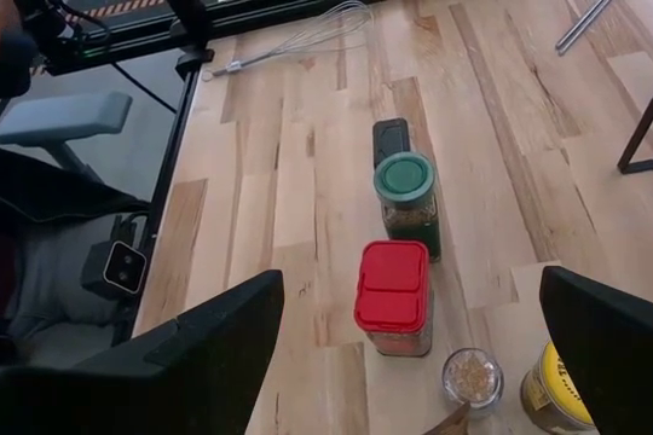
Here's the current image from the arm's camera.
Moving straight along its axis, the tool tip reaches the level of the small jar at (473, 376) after 0.103m.
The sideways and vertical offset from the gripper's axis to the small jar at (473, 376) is 0.050m right and 0.126m down.
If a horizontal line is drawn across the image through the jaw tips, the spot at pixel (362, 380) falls below it.
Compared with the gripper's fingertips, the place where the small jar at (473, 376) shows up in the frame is lower.
